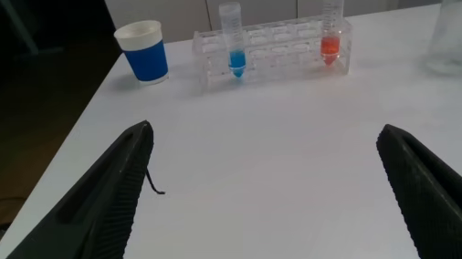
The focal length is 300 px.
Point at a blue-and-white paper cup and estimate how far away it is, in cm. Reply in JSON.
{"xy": [138, 36], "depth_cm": 45.9}
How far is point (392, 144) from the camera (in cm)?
10.4
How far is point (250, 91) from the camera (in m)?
0.462
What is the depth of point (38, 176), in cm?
160.1
